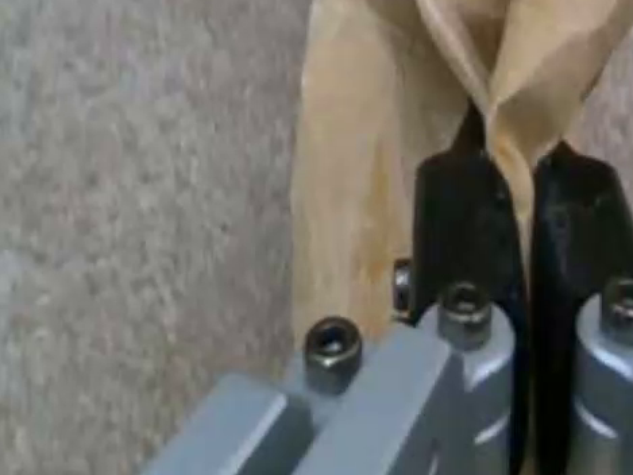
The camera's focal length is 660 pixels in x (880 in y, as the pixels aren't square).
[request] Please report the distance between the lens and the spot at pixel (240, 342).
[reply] ~0.152 m
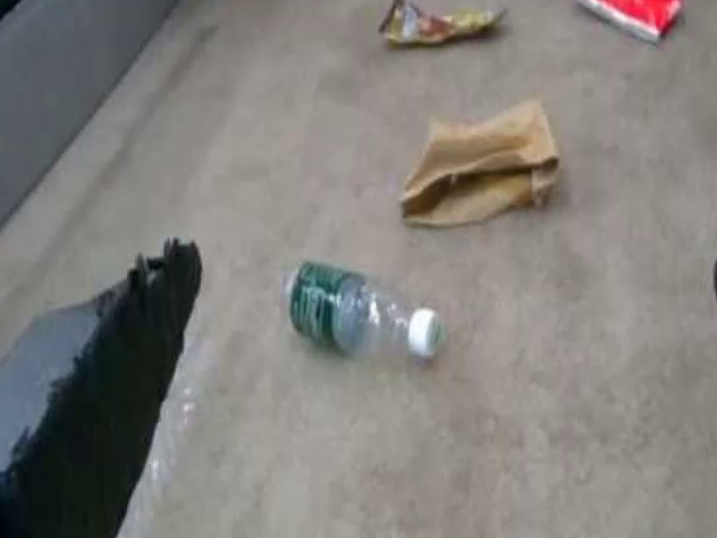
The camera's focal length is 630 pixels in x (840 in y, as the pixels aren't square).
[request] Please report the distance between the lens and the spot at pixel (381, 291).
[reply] ~0.610 m
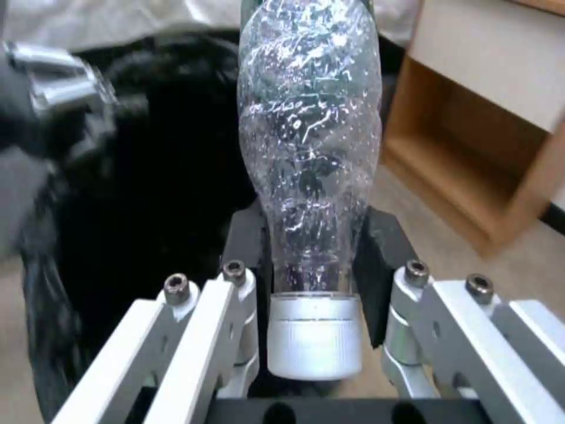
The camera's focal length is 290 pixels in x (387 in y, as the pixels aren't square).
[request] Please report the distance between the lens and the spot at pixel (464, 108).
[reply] ~1.001 m
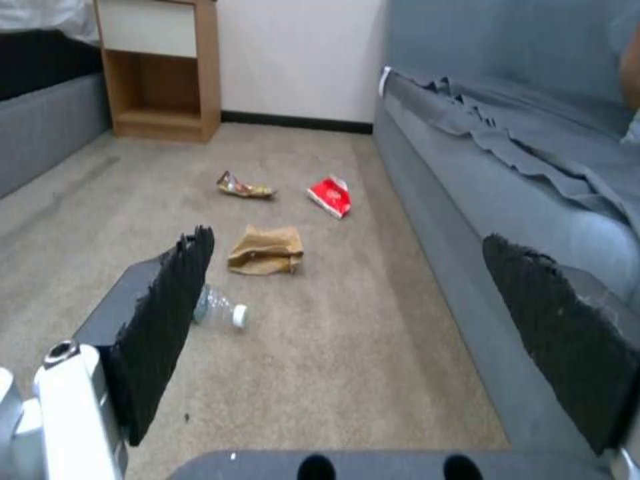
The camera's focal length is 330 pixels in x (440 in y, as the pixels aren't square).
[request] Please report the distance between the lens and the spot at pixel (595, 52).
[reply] ~1.119 m
